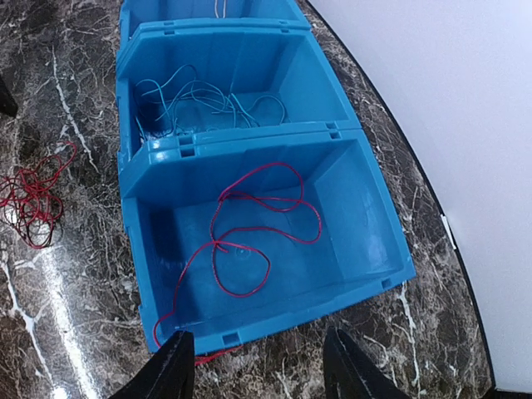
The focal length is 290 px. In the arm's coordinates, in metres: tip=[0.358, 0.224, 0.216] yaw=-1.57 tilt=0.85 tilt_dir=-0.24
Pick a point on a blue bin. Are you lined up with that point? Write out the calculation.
Blue bin: at (172, 184)
Spot straight below the gripper: (219, 323)
Error right in the image: about -0.045 m
Error up in the image: about 0.118 m
Image right, in the arm's axes = (cos(yaw), sin(yaw)) = (cos(-1.57), sin(-1.57)) = (0.001, -1.000)
Image up, in the arm's axes = (-sin(yaw), cos(yaw)) = (1.000, 0.001)
Move = error right * image right + error up * image up = -0.045 * (0.001, -1.000) + 0.118 * (1.000, 0.001) = (0.118, 0.045) m
Target = tip + move = (0.358, 0.224) + (0.118, 0.045) = (0.476, 0.269) m
Distance to move = sqrt(0.118^2 + 0.045^2) = 0.126 m
Lined up (within 0.02 m)? 0.126 >= 0.02, so no
